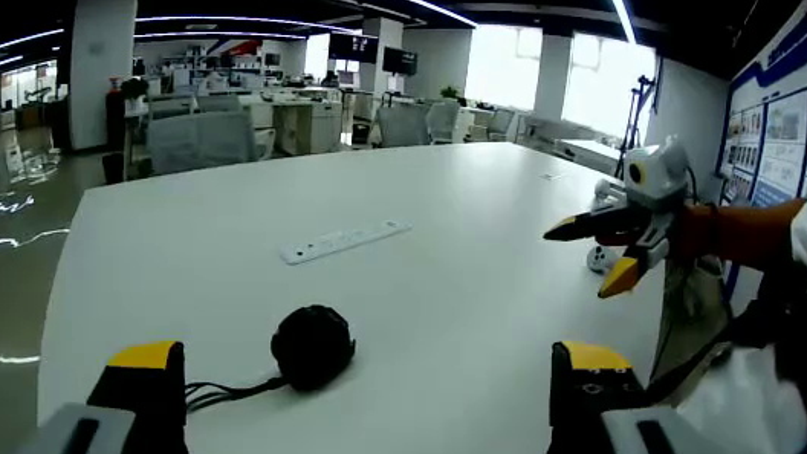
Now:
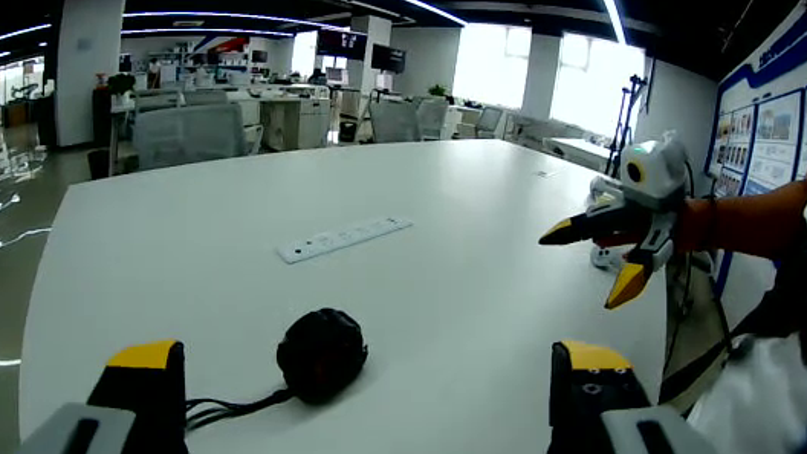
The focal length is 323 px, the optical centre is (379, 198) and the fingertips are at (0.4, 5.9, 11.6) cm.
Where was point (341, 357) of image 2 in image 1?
[330, 349]
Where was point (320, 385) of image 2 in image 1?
[311, 375]
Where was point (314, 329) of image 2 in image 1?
[303, 323]
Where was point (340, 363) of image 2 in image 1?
[329, 354]
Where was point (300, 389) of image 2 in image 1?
[292, 378]
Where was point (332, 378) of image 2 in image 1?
[322, 368]
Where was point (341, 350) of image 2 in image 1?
[330, 343]
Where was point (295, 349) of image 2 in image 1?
[287, 341]
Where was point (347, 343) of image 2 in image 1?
[336, 337]
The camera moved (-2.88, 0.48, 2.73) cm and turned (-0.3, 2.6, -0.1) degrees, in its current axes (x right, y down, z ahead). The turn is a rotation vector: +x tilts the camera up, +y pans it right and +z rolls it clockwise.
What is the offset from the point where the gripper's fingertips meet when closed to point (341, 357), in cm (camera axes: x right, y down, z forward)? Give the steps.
In image 1: (330, 349)
Lens distortion: too large to triangulate
Depth ≈ 27.5 cm
Right of the camera ≈ -3.6 cm
Down from the camera ≈ 14.9 cm
Offset = (right, down, depth) - fingertips = (-3.6, 14.9, 27.5) - (0.4, 5.9, 11.6) = (-4.0, 9.0, 15.9) cm
Between the fingers? no
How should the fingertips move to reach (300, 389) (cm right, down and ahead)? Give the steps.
In image 1: (292, 378)
Lens distortion: too large to triangulate
Depth ≈ 26.1 cm
Right of the camera ≈ -7.5 cm
Down from the camera ≈ 18.1 cm
Offset = (right, down, depth) - fingertips = (-7.5, 18.1, 26.1) - (0.4, 5.9, 11.6) = (-7.9, 12.2, 14.5) cm
Between the fingers? no
